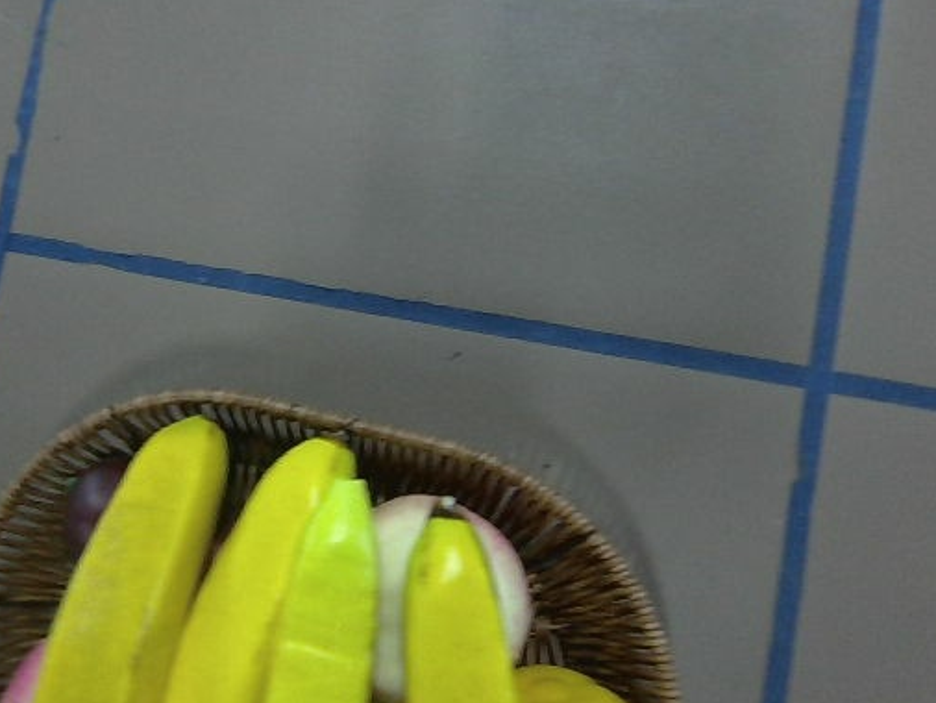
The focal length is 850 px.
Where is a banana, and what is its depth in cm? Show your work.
Pixel: (128, 592)
Endpoints: (77, 571), (187, 603)
Size in the image = sqrt((187 - 77)^2 + (603 - 571)^2) = 115 px
True size: about 4.1 cm
Distance = focal length * true size / size in the image = 850 * 4.1 / 115 = 30.3 cm
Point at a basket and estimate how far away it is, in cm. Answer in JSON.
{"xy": [598, 628], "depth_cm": 35.7}
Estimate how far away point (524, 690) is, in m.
0.330
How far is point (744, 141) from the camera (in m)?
0.391
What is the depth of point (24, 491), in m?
0.383
